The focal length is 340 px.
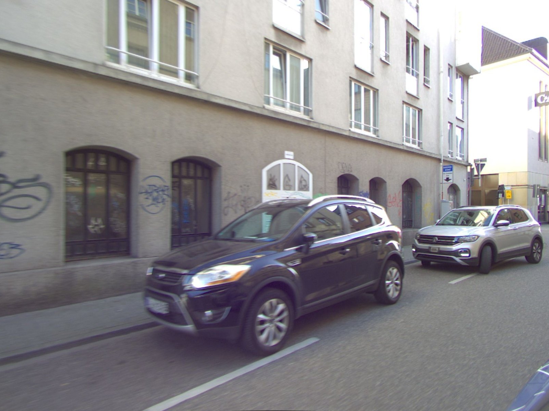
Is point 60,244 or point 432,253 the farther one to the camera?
point 432,253

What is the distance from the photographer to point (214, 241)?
173 inches

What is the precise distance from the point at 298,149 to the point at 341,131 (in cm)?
183

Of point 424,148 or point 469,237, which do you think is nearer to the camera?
point 469,237

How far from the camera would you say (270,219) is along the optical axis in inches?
179

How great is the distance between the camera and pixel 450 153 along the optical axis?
51.0ft

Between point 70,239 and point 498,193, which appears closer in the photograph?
point 70,239

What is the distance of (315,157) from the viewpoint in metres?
9.04

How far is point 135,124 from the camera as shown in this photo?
5.79 metres

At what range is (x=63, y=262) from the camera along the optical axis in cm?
529

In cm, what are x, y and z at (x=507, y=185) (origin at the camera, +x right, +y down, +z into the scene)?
(1714, -142, 2501)

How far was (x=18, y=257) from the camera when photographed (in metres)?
4.69

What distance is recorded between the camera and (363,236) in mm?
5025

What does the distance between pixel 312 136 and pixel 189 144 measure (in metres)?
3.63

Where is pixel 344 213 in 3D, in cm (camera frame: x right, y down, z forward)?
(99, 10, 480)

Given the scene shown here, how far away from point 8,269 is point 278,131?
5672 millimetres

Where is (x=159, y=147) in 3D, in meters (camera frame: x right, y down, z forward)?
(-2.06, -1.01, 6.09)

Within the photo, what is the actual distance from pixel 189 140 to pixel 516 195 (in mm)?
27368

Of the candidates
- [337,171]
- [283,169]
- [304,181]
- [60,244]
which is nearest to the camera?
[60,244]

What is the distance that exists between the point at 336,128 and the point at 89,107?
20.4 feet

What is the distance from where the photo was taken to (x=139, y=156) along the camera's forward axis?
19.1 ft

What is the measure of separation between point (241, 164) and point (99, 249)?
314cm

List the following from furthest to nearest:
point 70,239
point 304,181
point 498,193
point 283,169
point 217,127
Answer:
point 498,193, point 304,181, point 283,169, point 217,127, point 70,239
